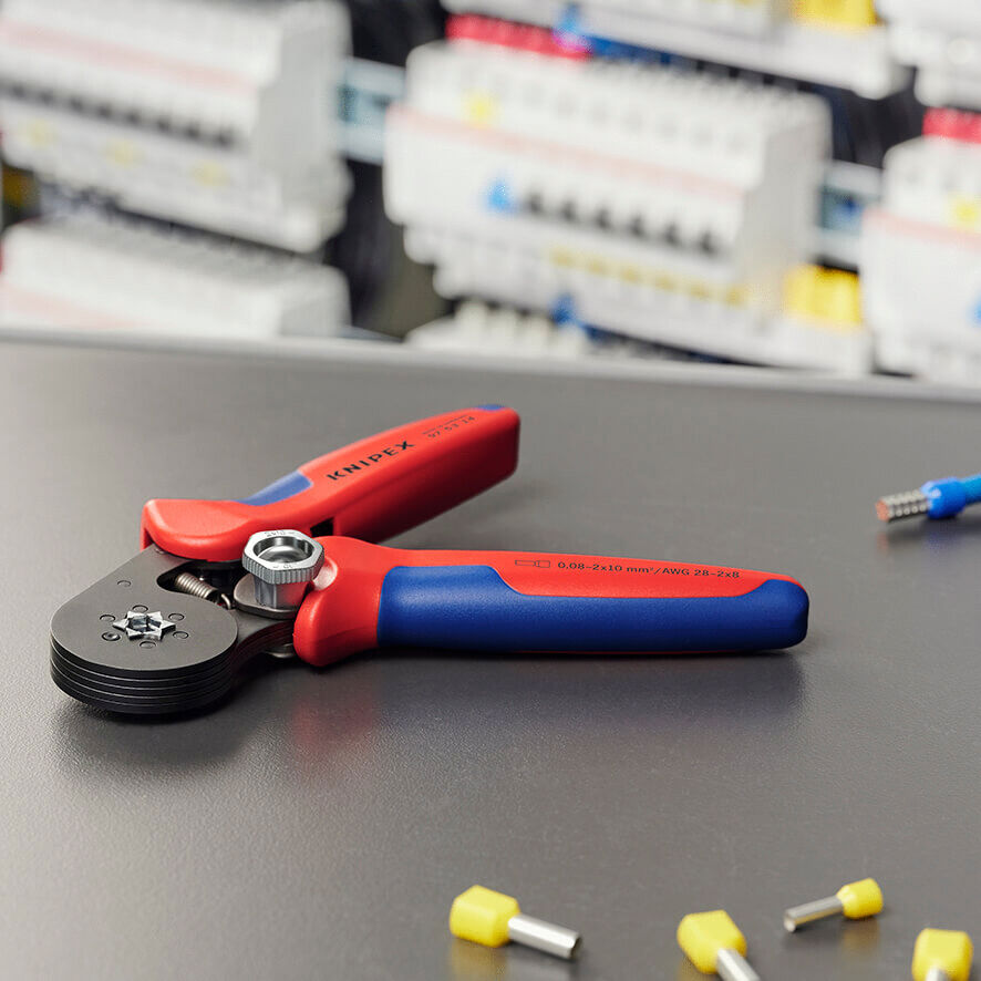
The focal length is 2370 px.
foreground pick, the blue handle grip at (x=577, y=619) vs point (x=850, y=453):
The blue handle grip at (x=577, y=619).
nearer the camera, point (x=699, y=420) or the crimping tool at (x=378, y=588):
The crimping tool at (x=378, y=588).
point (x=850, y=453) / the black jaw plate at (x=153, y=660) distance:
27.1 cm.
